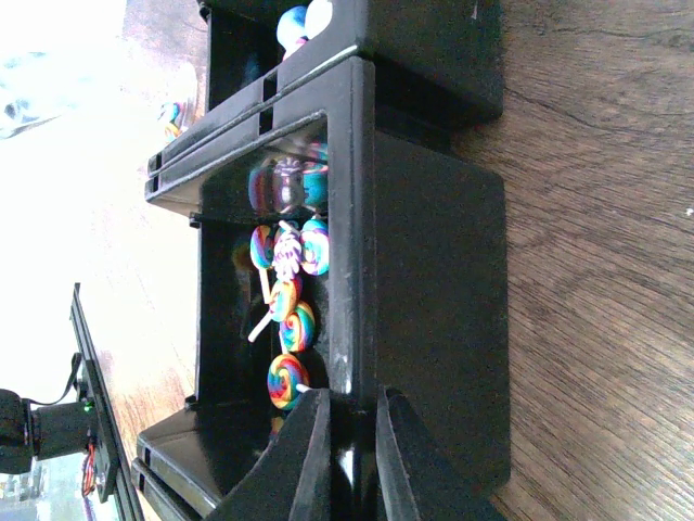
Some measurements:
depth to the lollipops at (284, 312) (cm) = 21.3
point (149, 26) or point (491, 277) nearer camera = point (491, 277)
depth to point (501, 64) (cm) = 14.1
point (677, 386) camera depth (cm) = 10.6
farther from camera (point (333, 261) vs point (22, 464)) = point (22, 464)
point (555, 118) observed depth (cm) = 13.3
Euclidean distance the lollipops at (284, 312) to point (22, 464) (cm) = 47.1
